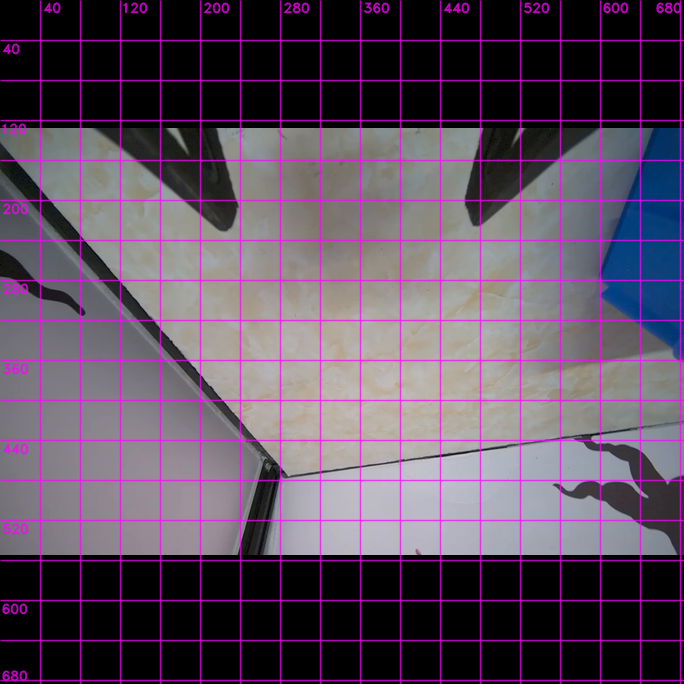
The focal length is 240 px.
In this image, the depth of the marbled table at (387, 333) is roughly 251 mm.
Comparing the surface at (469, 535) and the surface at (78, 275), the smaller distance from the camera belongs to the surface at (78, 275).
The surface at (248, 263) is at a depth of 206 mm.
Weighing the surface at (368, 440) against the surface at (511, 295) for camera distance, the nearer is the surface at (511, 295).
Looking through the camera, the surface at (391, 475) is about 437 mm away.
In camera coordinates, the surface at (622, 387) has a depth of 302 mm.
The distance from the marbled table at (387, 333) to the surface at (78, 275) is 324 mm.
